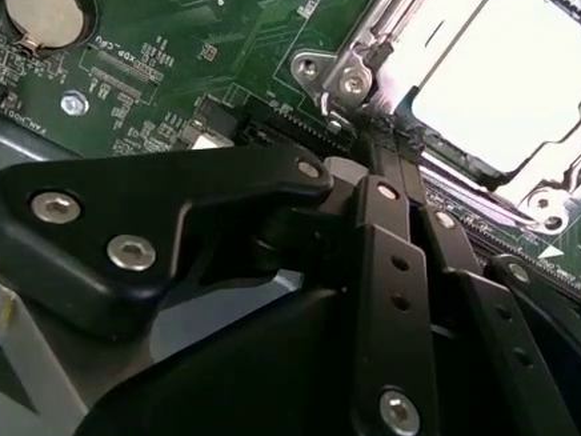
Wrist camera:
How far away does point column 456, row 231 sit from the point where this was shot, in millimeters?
119 millimeters
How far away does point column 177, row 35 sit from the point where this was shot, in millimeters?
145 millimeters
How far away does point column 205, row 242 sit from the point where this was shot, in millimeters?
98 millimeters
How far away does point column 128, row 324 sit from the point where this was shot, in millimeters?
74 millimeters
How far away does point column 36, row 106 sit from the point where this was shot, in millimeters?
161 millimeters
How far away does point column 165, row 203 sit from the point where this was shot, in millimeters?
85 millimeters
